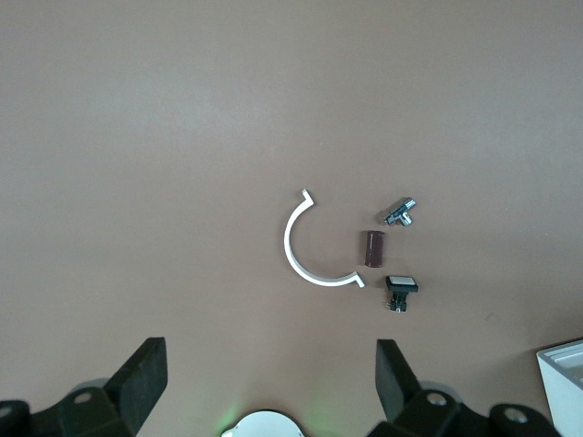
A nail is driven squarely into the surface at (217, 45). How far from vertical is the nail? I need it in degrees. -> 0 degrees
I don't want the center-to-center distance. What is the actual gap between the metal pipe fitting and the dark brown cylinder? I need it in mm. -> 17 mm
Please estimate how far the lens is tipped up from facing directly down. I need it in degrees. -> 10 degrees
